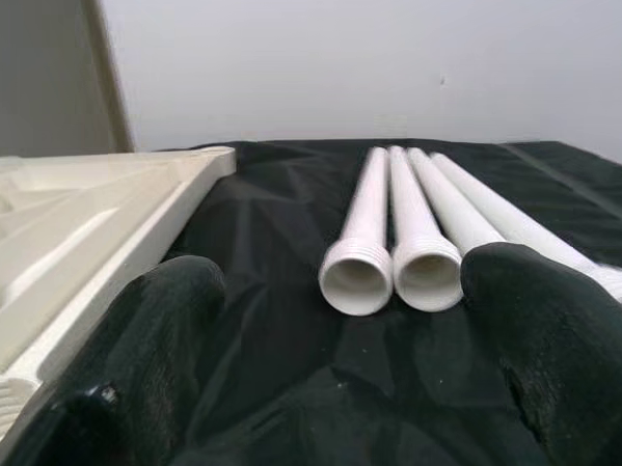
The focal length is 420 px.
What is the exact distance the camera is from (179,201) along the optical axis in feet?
1.28

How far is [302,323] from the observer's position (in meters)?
0.27

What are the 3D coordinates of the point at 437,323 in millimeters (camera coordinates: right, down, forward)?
(79, 56, 263)

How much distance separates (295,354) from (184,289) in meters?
0.18

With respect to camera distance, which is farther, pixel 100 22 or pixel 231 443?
pixel 100 22

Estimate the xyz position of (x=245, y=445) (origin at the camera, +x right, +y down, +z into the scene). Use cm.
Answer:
(-3.0, 9.8, 19.4)

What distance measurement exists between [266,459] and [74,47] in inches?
33.46

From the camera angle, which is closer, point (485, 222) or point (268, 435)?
point (268, 435)

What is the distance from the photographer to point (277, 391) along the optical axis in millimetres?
221

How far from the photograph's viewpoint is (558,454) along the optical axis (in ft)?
0.23

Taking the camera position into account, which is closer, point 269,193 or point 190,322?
point 190,322

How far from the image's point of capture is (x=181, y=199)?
39.6cm

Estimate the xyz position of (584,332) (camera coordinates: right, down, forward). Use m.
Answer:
(0.041, 0.015, 0.064)

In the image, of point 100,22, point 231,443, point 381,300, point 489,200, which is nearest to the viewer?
point 231,443

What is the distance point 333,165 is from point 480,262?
489mm

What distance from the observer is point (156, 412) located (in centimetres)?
6.4

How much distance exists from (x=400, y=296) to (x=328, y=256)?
0.06m

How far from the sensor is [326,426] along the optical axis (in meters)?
0.20

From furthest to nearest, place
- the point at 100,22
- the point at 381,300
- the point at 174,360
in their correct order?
the point at 100,22
the point at 381,300
the point at 174,360

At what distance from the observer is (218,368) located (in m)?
0.23

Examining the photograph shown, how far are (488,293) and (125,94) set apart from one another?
0.78m

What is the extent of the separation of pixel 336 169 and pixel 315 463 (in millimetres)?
418

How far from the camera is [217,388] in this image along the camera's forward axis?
22.2cm
